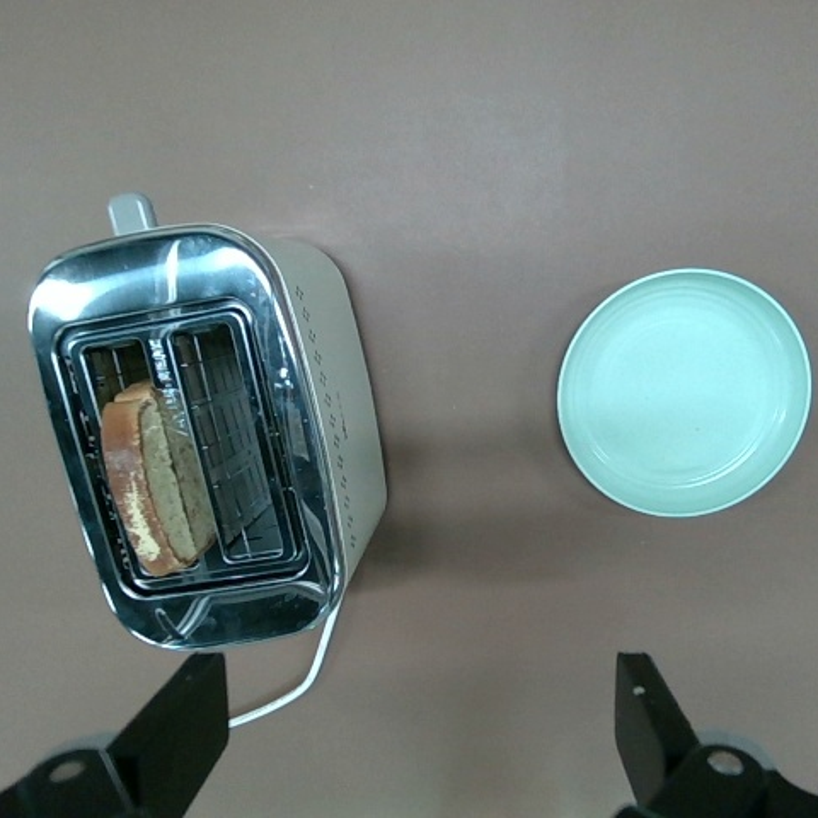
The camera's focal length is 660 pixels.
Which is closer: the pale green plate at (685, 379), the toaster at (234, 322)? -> The toaster, it seems.
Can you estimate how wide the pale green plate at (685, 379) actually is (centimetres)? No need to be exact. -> It measures about 20cm.
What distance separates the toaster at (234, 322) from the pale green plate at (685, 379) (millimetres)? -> roughly 351mm
